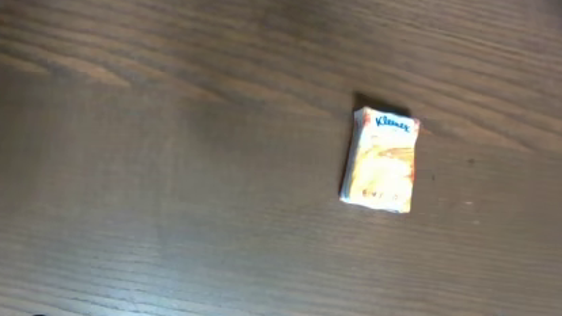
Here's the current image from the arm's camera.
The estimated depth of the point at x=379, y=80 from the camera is 14.9 inches.
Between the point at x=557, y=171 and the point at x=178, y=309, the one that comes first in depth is the point at x=178, y=309.
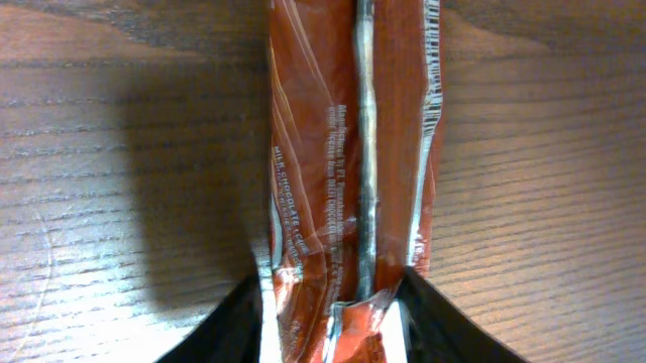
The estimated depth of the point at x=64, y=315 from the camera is 3.4 inches.
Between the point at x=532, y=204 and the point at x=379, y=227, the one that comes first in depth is the point at x=379, y=227.
